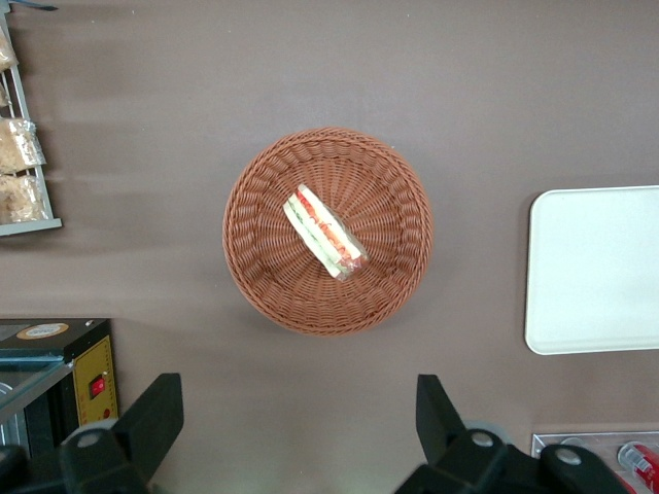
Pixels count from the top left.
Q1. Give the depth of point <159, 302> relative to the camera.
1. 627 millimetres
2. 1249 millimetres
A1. 1

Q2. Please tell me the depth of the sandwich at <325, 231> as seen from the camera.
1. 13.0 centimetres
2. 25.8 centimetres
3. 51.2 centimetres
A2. 3

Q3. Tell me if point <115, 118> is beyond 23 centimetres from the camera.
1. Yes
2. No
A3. 1

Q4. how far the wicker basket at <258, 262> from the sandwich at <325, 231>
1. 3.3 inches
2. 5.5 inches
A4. 2

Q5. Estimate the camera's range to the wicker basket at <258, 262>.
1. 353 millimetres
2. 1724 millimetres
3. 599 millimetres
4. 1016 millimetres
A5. 3

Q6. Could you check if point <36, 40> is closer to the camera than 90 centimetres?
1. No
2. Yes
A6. 2

